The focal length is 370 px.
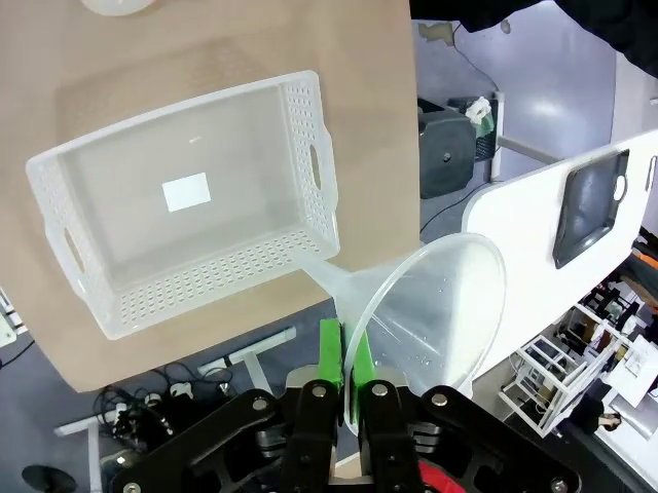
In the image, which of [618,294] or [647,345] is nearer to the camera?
[647,345]

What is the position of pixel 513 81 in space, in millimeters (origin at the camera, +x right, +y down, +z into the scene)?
(954, -891, 1638)

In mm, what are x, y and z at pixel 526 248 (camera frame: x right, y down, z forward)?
(463, -11, 795)

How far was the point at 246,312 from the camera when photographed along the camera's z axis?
518 millimetres

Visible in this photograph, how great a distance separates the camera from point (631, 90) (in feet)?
7.02

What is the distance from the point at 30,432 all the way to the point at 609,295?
466.3 cm

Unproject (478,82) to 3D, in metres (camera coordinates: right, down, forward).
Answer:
(0.702, -0.805, 1.542)

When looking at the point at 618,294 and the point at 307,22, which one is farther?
the point at 618,294

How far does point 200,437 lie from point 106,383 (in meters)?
0.50

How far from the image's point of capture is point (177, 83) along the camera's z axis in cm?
34.0

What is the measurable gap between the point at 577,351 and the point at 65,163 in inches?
155.37

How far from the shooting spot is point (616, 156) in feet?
2.77

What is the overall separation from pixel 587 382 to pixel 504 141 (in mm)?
2421

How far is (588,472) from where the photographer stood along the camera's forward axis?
3.16 m

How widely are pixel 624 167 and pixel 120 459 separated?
97.96 inches

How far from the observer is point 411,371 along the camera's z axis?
0.19 metres

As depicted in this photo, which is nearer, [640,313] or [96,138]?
[96,138]

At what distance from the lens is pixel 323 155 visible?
37.9 centimetres

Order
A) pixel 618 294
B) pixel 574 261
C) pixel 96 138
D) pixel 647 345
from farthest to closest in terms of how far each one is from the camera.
pixel 618 294 → pixel 647 345 → pixel 574 261 → pixel 96 138

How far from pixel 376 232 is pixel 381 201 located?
0.05 m

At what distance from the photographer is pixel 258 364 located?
1569 millimetres

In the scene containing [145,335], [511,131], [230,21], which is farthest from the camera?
[511,131]

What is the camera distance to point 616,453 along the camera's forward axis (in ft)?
10.25
